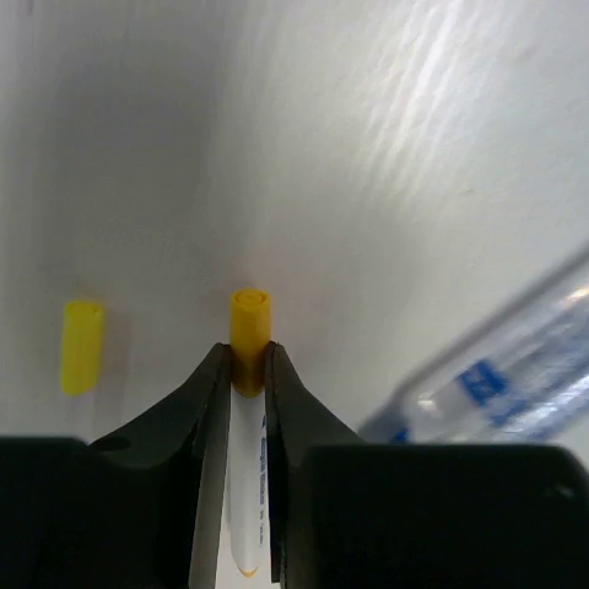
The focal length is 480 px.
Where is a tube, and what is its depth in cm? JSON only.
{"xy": [528, 369], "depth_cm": 15.1}
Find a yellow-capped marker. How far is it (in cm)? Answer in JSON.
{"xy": [248, 329], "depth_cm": 13.8}
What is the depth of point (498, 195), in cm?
14.0
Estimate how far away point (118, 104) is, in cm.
13.0
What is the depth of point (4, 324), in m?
0.160
